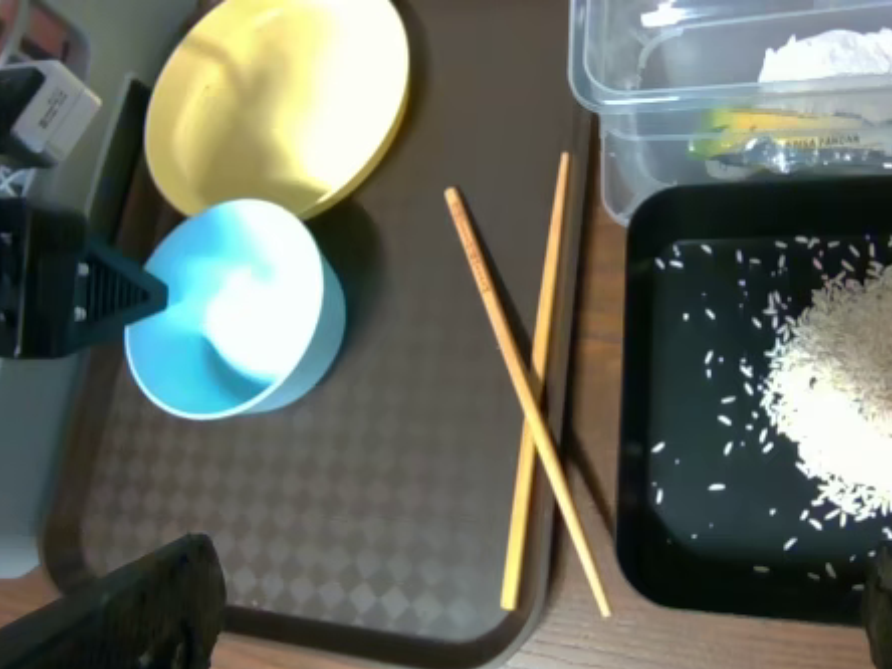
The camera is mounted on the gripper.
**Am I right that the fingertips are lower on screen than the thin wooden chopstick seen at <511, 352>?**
yes

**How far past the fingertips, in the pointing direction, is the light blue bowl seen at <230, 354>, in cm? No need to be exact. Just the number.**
27

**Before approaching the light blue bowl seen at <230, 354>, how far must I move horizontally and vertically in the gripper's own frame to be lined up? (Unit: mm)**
left 181, down 85

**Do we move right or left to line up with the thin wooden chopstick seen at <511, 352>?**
left

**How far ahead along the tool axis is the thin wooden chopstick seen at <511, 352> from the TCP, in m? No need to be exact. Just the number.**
0.23

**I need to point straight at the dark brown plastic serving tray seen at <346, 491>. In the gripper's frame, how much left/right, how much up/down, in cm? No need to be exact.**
left 10, down 14

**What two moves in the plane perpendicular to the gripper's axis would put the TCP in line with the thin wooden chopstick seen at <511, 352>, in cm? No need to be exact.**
left 1, down 6

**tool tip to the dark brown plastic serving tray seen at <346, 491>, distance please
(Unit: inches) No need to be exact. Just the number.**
11

